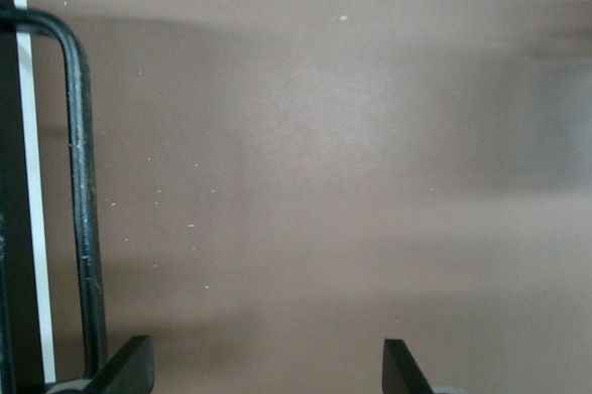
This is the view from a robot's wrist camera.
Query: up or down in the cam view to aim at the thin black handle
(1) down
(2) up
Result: 2
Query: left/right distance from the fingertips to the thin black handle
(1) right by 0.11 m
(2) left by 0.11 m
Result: 2
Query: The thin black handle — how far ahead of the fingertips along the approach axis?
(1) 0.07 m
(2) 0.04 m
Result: 2
